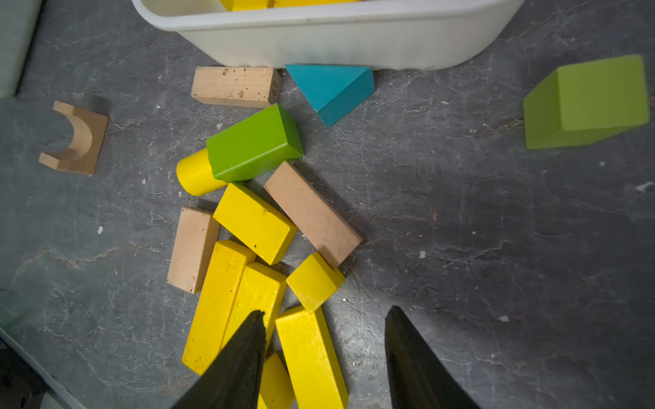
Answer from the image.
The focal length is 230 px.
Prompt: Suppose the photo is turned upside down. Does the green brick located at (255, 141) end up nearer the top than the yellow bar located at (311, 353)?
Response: no

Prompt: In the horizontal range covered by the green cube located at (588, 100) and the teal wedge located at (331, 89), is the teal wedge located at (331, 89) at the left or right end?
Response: left

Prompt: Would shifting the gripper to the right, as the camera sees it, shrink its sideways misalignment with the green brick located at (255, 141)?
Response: no

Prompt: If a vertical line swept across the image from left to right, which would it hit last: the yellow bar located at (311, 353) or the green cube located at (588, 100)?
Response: the green cube

